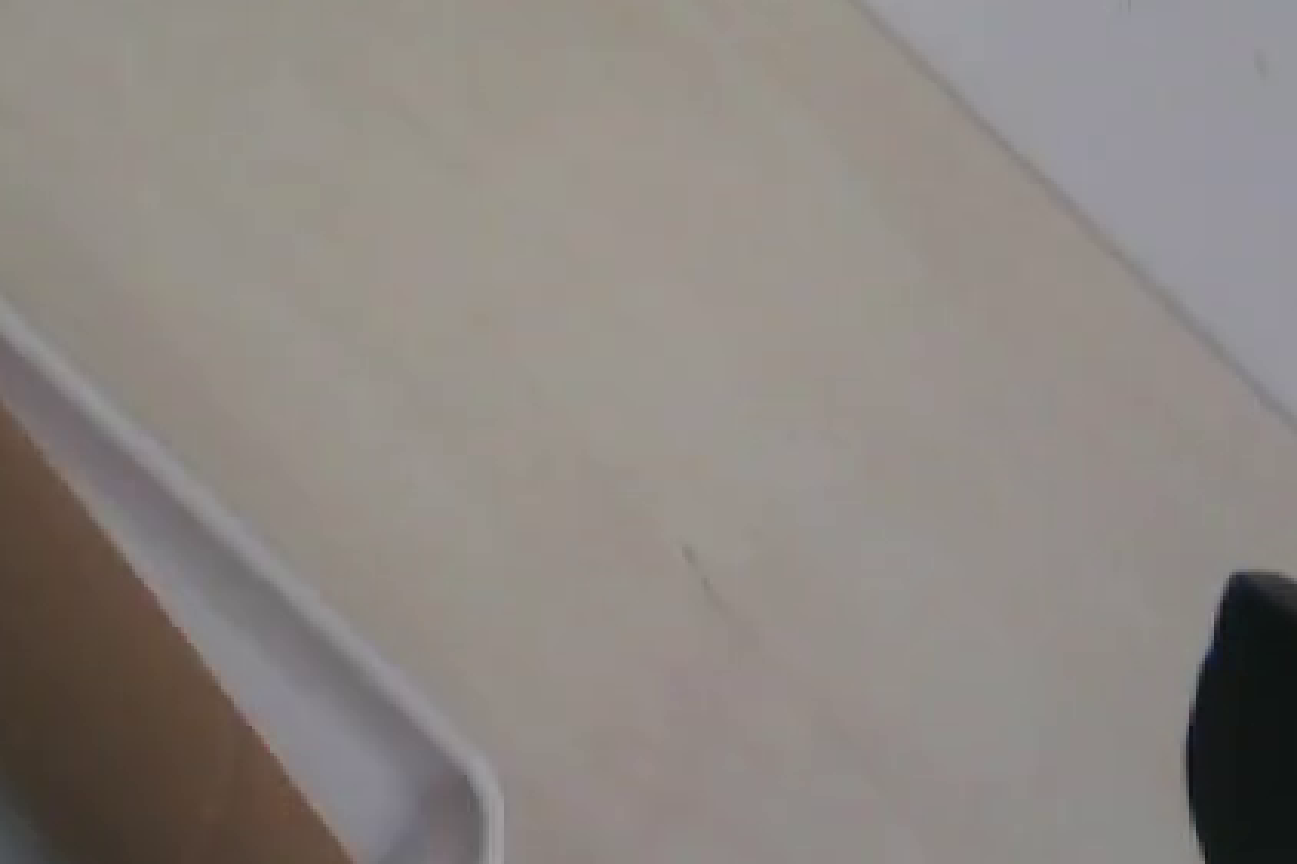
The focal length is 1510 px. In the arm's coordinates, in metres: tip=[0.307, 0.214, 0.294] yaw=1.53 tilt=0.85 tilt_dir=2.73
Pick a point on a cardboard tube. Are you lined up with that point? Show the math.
Cardboard tube: pixel (133, 760)
Spot straight below the gripper: (139, 848)
Offset right in the picture ~ -0.004 m
Offset up in the picture ~ 0.017 m
Picture right, in the arm's axes = (cos(yaw), sin(yaw)) = (cos(1.53), sin(1.53)) = (0.041, 0.999)
Picture up, in the arm's axes = (-sin(yaw), cos(yaw)) = (-0.999, 0.041)
Move = offset right * picture right + offset up * picture up = -0.004 * (0.041, 0.999) + 0.017 * (-0.999, 0.041) = (-0.017, -0.003) m
New position = tip + move = (0.307, 0.214) + (-0.017, -0.003) = (0.290, 0.211) m
Length of the move = sqrt((-0.017)**2 + (-0.003)**2) = 0.017 m
Lined up (within 0.02 m)? 0.017 < 0.02, so yes
